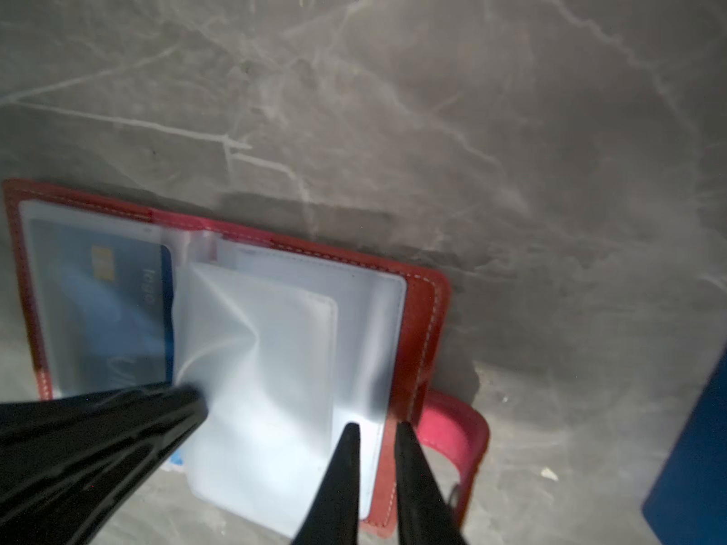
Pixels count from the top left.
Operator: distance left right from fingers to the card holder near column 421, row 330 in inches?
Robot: right by 0.7
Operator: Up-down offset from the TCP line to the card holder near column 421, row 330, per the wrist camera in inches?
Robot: up by 1.0
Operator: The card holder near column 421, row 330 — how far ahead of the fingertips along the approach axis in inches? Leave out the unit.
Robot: 0.7
